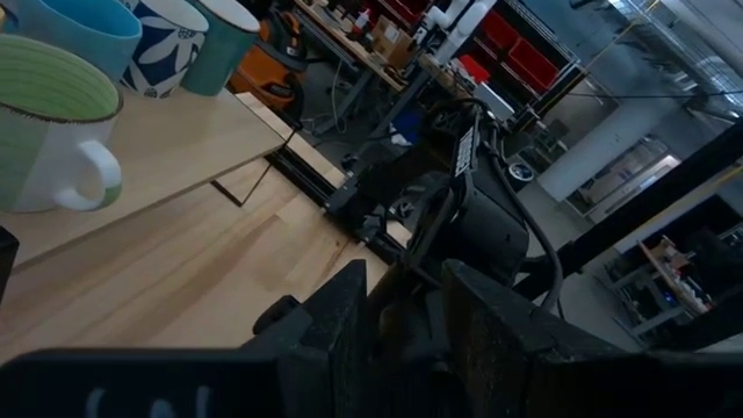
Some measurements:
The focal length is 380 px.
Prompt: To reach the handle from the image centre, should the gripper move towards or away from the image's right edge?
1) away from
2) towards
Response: 1

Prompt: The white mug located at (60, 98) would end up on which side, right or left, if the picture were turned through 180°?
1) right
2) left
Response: 1

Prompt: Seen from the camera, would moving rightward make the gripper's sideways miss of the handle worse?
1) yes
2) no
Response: 1

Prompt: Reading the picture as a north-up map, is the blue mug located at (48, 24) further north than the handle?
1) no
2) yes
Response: 2

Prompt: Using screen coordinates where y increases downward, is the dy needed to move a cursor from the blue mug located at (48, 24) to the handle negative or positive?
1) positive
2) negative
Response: 1

